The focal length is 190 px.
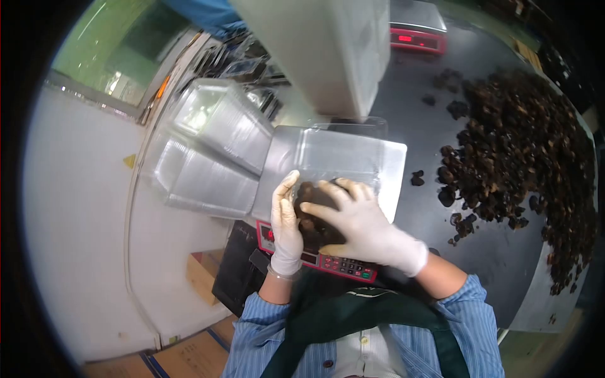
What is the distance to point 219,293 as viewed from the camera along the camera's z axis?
2.596 ft

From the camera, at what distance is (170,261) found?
0.815 meters

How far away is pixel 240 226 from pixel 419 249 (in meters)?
0.794

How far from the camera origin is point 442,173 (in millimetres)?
389

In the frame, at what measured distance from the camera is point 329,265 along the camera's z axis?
0.407 meters

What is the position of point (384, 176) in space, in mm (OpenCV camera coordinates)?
(115, -33, 341)

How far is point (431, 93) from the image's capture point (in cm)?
41.2

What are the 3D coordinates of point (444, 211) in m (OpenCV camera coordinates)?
(0.287, 0.040, 0.386)

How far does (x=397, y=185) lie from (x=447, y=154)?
191 millimetres

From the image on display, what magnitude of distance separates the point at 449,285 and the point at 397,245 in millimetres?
124

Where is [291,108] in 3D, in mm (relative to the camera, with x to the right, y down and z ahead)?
(-87, -256, 534)

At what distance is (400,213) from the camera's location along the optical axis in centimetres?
42.1

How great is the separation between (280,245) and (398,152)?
0.265m

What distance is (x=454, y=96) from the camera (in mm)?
390

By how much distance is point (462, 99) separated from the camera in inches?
14.62

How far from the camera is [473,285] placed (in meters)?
0.212

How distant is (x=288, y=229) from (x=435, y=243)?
0.342 m

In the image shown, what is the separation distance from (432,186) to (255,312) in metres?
0.459
